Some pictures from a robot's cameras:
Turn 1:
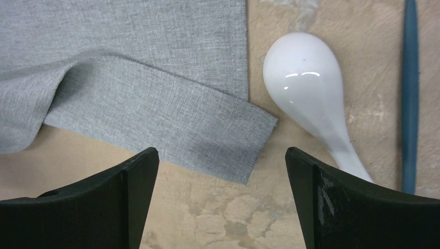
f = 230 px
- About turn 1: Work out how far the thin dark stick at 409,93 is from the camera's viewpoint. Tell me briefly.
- Depth: 0.129 m.
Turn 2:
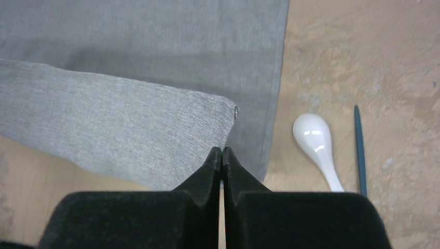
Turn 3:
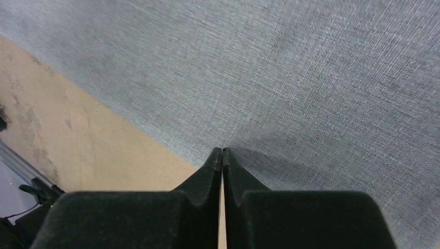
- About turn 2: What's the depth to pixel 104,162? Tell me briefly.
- Pixel 104,162 sits about 0.243 m away.
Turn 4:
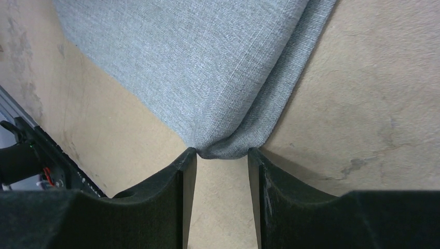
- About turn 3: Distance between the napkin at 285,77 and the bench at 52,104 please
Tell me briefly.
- It comes to 0.322 m.
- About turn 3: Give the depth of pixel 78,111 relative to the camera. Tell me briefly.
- Looks like 0.270 m.
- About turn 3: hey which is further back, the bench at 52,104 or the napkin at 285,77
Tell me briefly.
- My answer is the bench.
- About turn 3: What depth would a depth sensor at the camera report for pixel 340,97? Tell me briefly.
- I'd estimate 0.113 m.
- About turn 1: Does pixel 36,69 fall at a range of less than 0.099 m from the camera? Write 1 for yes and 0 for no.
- 0
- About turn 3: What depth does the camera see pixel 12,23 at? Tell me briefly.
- It's roughly 0.267 m from the lens.
